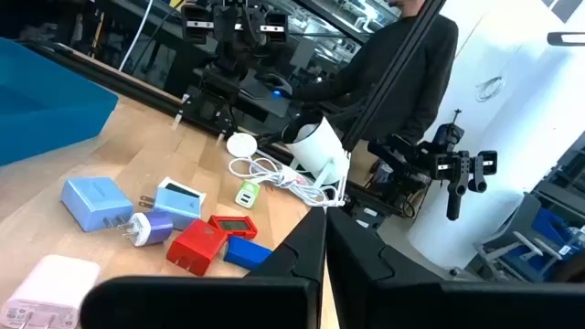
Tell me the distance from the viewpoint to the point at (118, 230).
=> around 31.7 centimeters
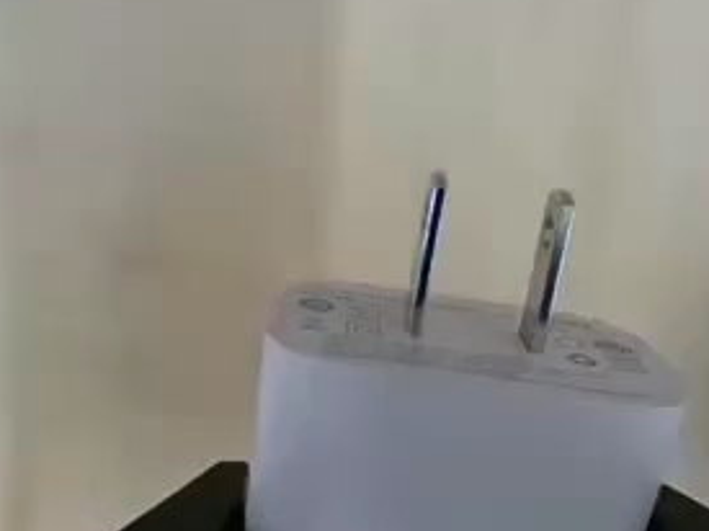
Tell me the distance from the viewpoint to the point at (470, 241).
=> around 13.7 centimeters
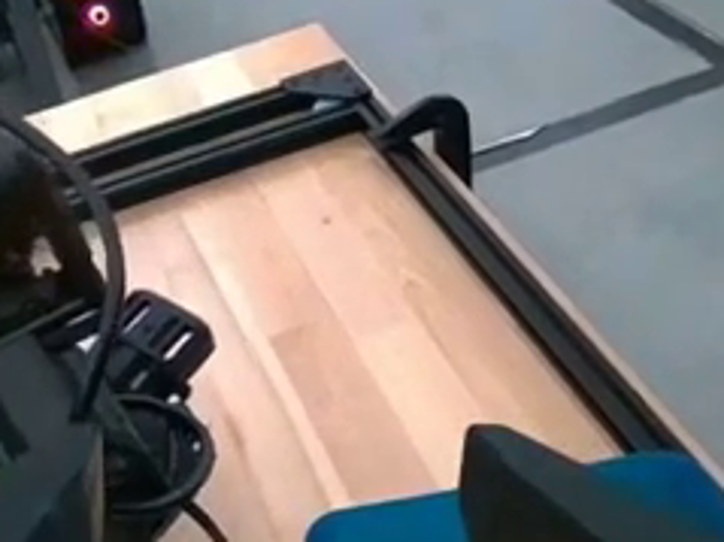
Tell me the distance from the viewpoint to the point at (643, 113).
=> around 227.6 centimeters
